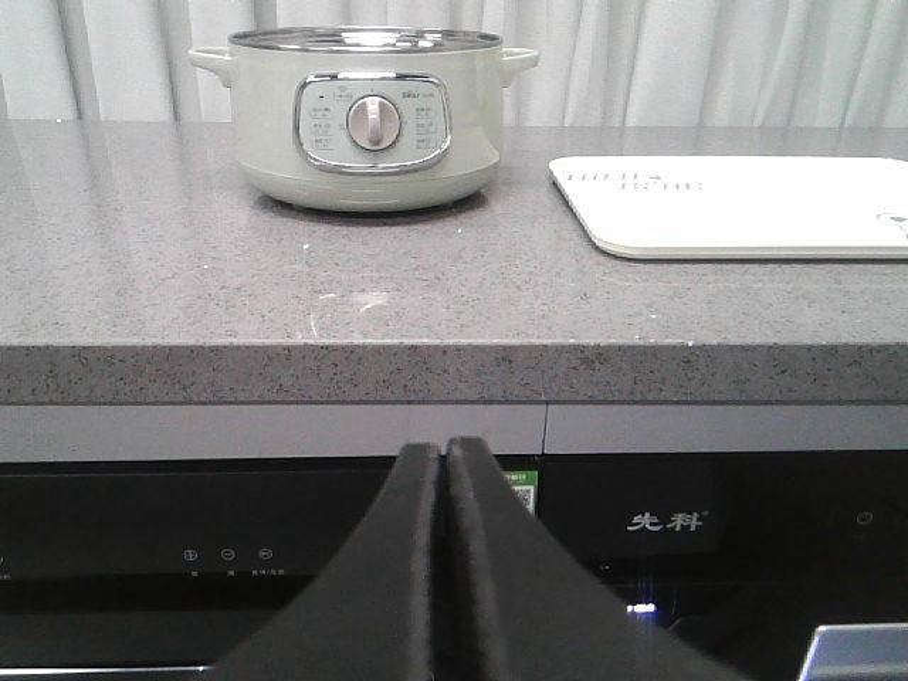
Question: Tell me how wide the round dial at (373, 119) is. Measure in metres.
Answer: 0.038 metres

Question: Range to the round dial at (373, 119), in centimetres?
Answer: 52.1 centimetres

